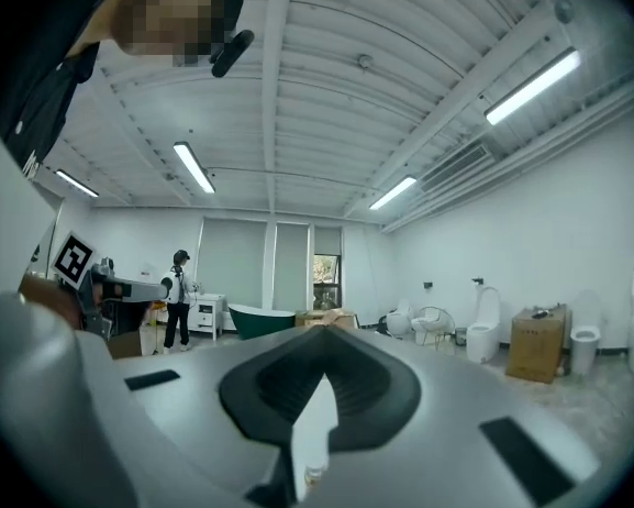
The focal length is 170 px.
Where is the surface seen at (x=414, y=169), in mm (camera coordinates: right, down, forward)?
(1586, -1361, 2266)

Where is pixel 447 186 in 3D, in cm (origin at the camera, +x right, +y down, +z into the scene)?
(209.5, -107.2, 211.3)

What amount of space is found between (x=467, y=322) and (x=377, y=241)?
2.763m

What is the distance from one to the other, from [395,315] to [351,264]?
1.550 metres

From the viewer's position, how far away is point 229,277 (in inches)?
135.59

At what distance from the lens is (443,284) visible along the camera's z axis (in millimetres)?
2764

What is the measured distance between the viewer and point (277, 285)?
3730 millimetres

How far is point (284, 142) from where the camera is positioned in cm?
190.4

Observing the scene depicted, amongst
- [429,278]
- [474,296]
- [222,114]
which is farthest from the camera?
[429,278]

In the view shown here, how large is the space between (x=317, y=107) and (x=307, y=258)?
3092 millimetres

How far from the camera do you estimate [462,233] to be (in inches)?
93.64

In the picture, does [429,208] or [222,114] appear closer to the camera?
[222,114]

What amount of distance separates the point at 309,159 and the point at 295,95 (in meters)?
1.029

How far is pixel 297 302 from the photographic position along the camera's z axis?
3.779m

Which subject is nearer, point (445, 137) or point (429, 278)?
point (445, 137)

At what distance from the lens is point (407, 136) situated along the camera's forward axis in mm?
1640

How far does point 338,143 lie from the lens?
1.914 metres

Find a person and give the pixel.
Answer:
(175, 298)
